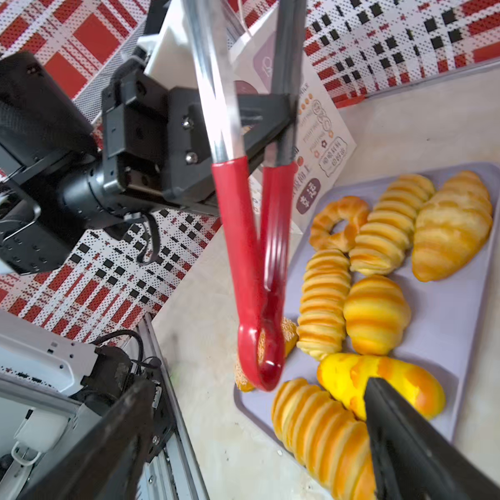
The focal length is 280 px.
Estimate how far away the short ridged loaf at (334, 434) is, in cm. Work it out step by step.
True size: about 6.4 cm
Opposite edges: (303, 466), (353, 416)
Apparent size = sqrt((353 - 303)^2 + (466 - 416)^2) = 71 px
Distance = focal length * true size / apparent size = 280 * 6.4 / 71 = 25.2 cm
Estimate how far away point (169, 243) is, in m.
0.815
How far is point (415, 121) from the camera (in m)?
0.486
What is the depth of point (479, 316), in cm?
26.2
